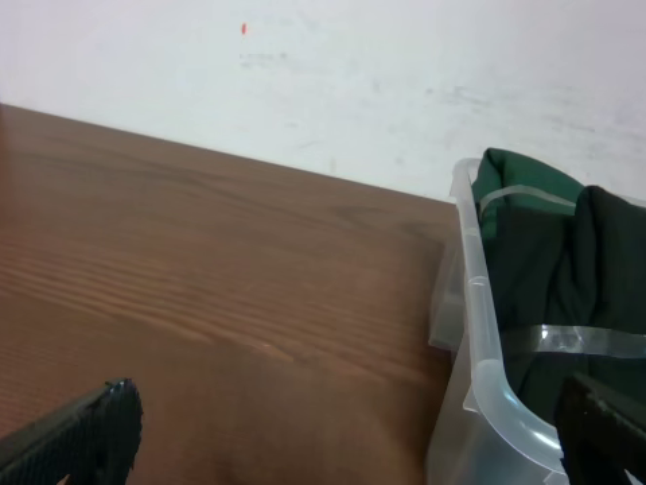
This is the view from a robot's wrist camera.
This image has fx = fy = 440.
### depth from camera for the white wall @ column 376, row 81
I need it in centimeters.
55.2

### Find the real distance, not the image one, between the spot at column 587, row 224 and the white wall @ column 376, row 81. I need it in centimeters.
39.3

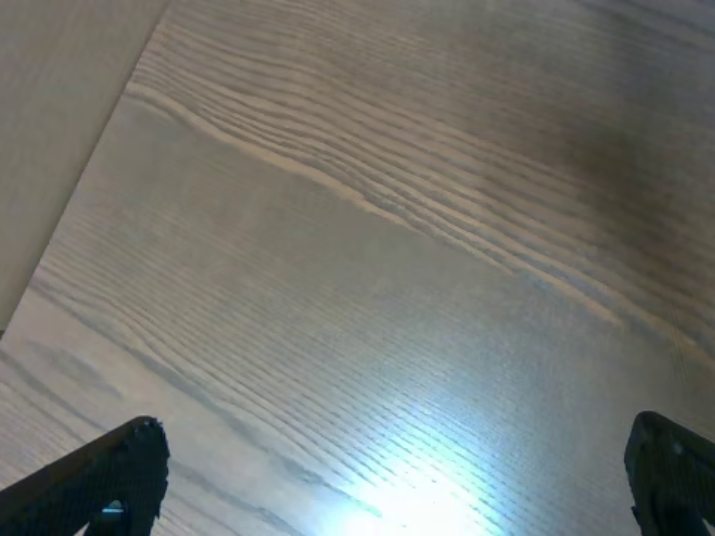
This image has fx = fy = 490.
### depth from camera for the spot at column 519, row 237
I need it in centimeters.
33.0

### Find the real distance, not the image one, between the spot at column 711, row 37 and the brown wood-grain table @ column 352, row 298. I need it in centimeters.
30.5

